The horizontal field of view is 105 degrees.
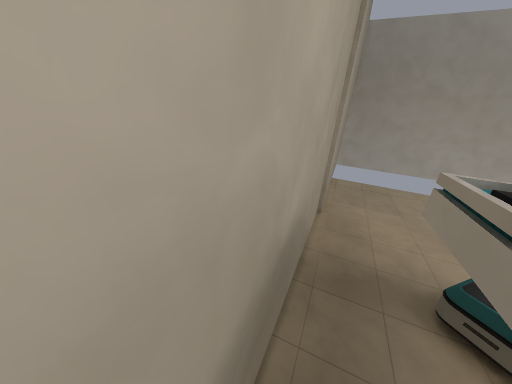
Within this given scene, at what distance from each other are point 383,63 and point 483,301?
506.8 centimetres

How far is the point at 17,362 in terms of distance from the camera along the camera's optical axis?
0.363ft

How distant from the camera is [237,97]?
0.847 ft

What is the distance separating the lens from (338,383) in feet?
3.02

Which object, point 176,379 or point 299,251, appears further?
point 299,251

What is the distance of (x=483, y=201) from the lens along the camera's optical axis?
1.550 ft

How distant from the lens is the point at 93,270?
0.14 metres

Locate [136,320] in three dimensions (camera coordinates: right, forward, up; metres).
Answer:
(-0.110, 0.183, -0.119)

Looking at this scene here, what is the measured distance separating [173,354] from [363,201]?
3323 millimetres

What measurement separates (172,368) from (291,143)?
529mm

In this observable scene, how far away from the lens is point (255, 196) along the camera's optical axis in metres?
0.40

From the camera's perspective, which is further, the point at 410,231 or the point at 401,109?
the point at 401,109

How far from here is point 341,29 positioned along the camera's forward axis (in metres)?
1.01

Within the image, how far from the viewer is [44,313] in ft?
0.39

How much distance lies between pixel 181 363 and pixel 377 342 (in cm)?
129.2

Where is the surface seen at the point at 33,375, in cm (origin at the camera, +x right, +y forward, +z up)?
(-13.3, 11.9, -11.0)

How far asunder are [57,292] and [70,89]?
11.9 centimetres

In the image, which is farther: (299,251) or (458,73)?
(458,73)

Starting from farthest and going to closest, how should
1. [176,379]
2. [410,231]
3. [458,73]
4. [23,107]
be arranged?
[458,73] → [410,231] → [176,379] → [23,107]

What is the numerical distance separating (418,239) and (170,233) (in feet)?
8.97

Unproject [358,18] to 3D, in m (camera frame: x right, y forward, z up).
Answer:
(0.943, 1.827, 1.596)

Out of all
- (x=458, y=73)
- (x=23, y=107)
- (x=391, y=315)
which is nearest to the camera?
(x=23, y=107)

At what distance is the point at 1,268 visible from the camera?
9.7 cm
